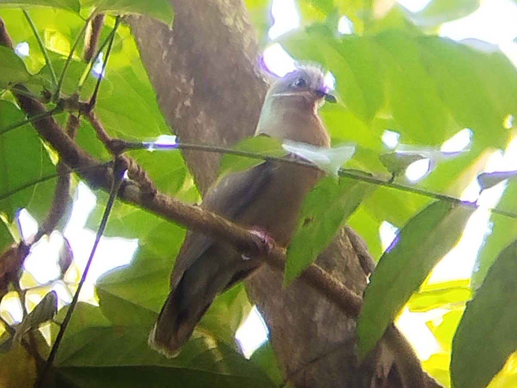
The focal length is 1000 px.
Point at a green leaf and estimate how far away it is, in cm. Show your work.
Position in the image: (408, 266)
Endpoints: (360, 358), (452, 204)
Span in the image = √((452 − 360)² + (358 − 204)²) = 179 px
Physical span ≈ 15.2 cm
Depth = focal length × physical span ÷ span in the image = 1000 × 15.2 ÷ 179 = 84.9 cm
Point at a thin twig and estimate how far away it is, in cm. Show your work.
Position in the image: (104, 64)
Endpoints: (90, 108), (119, 16)
Span in the image = √((119 − 90)² + (108 − 16)²) = 96 px
Physical span ≈ 8.7 cm
Depth = focal length × physical span ÷ span in the image = 1000 × 8.7 ÷ 96 = 90.6 cm
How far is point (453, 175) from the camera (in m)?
1.062
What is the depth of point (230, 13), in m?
1.336
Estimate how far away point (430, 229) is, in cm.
84.0
